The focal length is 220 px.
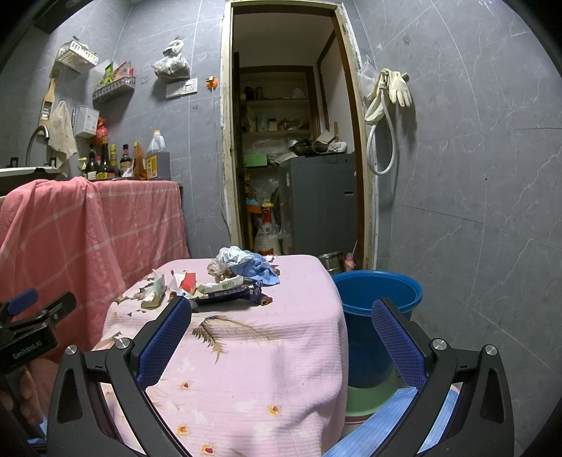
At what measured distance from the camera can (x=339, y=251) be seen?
4.424ft

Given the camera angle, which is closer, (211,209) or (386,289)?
(386,289)

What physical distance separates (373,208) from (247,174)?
1.360 m

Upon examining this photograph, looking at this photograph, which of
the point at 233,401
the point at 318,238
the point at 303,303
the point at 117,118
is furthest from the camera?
the point at 318,238

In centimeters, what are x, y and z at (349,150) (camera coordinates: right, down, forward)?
(56.8, -67.5, 157.5)

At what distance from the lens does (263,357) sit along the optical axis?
0.802 feet

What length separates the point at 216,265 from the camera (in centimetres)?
46.0

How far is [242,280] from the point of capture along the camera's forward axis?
33.9cm

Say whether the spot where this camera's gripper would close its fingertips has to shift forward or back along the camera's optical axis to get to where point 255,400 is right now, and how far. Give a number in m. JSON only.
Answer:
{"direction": "forward", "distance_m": 0.046}

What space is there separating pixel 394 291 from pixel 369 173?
0.686 metres

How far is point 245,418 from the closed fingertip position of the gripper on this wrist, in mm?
149

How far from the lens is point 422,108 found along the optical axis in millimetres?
650

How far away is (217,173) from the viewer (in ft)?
3.142

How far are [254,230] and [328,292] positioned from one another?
1673mm

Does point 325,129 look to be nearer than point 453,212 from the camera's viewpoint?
No

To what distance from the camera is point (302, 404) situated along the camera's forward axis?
0.180 m

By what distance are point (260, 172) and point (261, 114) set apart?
0.671 metres

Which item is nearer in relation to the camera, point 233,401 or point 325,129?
point 233,401

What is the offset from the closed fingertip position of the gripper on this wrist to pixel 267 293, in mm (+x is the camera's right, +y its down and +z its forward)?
(-22, 74, 268)

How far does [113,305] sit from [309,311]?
0.376 metres

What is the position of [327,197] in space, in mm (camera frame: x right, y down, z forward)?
(327, -249, 1413)

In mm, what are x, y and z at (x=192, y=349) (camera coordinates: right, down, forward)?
(-121, 161, 255)

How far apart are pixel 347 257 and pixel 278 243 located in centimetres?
82.4

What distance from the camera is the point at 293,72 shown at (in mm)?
1943

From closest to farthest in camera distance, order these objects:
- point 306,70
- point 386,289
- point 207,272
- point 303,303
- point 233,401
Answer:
point 233,401
point 303,303
point 207,272
point 386,289
point 306,70

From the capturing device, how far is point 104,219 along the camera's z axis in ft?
1.237

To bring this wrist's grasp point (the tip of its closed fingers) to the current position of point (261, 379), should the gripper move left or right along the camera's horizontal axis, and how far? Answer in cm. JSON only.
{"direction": "left", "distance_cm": 2.1}
